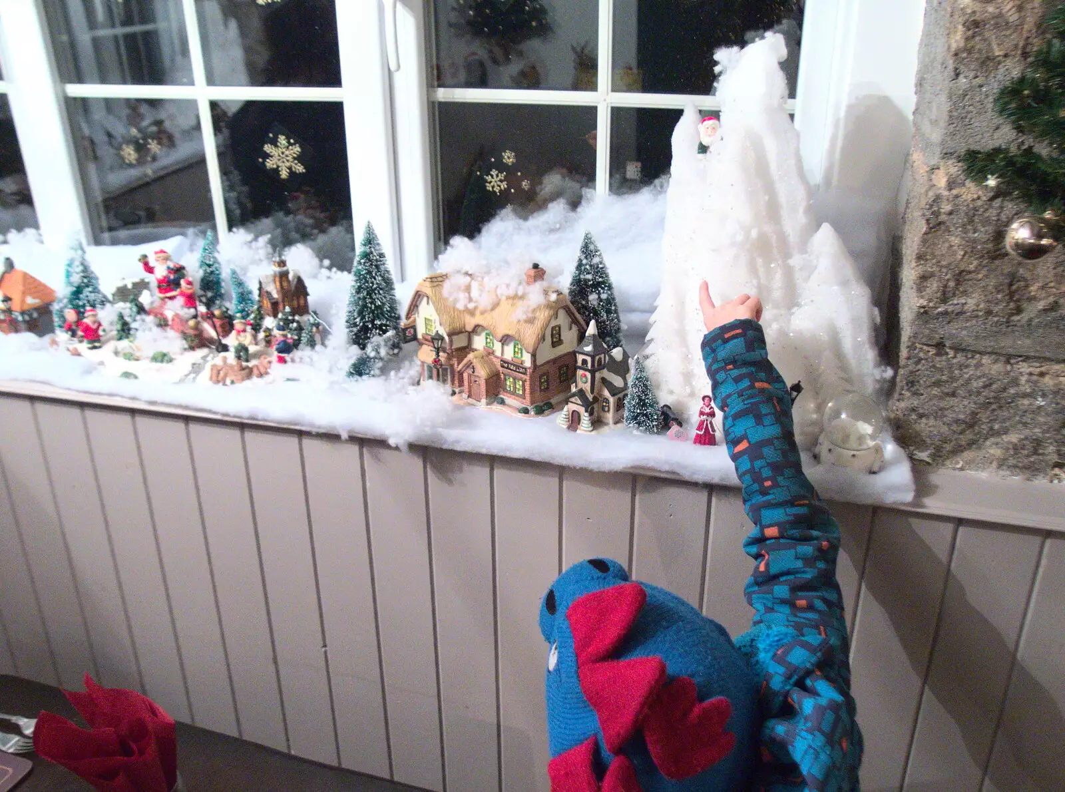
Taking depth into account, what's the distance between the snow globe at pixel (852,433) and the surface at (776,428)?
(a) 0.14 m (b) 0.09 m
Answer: a
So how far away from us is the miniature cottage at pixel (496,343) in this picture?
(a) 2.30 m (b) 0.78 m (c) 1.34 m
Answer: c
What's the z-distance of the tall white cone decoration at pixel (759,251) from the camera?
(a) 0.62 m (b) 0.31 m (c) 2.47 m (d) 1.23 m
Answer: d
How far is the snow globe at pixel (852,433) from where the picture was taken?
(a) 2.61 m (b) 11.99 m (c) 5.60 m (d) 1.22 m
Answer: d
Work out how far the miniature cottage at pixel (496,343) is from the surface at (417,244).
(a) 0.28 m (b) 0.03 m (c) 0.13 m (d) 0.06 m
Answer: a
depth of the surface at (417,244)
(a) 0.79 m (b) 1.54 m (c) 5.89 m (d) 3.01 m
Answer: b
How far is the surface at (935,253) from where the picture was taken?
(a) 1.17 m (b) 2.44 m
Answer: a
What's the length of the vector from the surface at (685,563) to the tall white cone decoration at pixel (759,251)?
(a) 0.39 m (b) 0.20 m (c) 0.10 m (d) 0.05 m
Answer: a
